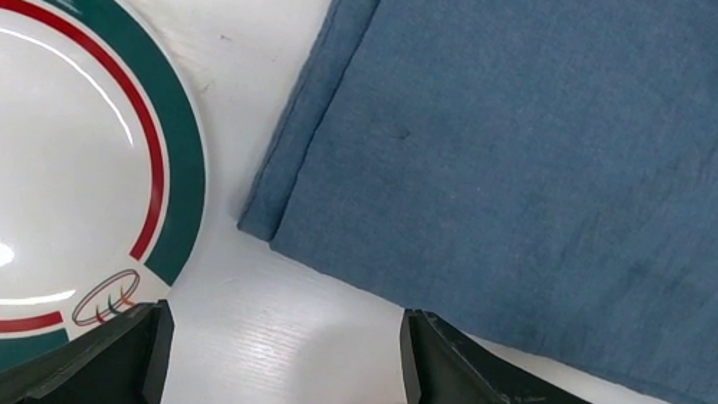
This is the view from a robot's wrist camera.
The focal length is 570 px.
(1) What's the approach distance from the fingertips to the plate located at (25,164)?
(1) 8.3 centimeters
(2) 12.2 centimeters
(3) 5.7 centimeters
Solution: 2
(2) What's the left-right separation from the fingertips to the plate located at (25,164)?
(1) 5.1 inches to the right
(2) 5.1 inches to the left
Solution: 2
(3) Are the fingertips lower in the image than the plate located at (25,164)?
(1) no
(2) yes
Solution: 2
